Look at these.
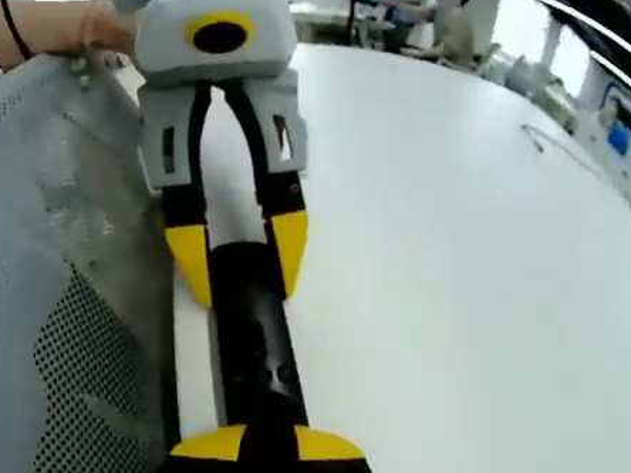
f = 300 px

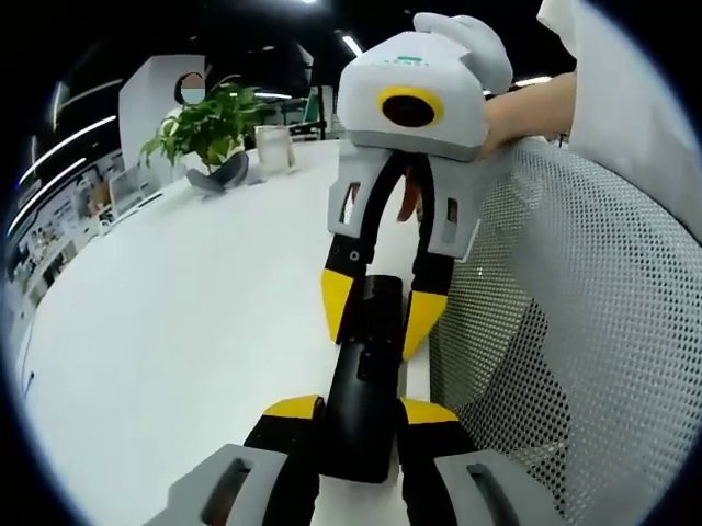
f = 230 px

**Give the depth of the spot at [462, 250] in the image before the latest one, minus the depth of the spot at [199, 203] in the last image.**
-7.7 in

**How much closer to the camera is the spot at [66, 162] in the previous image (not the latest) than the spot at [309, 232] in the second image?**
5.6 in

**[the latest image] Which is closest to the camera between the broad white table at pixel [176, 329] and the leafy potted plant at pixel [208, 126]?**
the broad white table

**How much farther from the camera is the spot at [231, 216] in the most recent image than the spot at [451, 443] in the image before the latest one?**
8.3 in

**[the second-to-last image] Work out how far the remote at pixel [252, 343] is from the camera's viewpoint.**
5.3 in

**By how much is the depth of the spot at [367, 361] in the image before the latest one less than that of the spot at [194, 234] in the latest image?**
5.5 in

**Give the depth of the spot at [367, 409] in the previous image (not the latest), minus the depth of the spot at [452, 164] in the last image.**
1.2 in

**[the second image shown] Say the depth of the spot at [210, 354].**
5.7 in

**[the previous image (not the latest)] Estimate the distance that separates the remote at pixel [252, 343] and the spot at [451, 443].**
5.0 in

